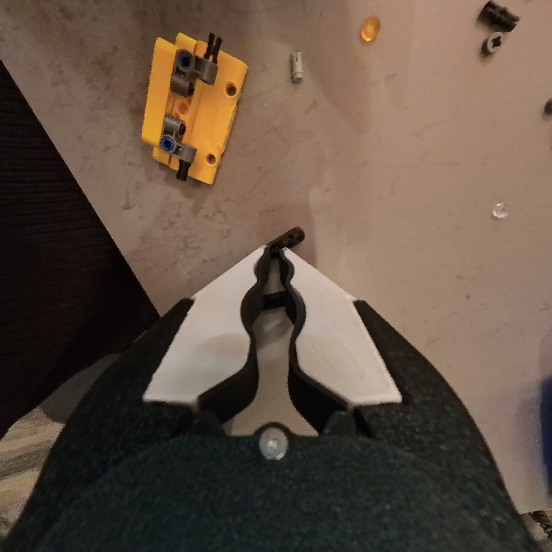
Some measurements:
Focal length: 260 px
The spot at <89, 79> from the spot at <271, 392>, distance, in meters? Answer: Around 0.222 meters.
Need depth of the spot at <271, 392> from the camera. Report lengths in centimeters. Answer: Around 21.0 centimeters.
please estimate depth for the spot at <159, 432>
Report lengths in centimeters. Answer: Around 5.8 centimeters.
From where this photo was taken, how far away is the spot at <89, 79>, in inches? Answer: Around 5.1 inches.
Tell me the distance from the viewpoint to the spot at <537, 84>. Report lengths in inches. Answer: Around 5.0 inches.
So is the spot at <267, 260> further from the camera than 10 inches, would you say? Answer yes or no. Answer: No.
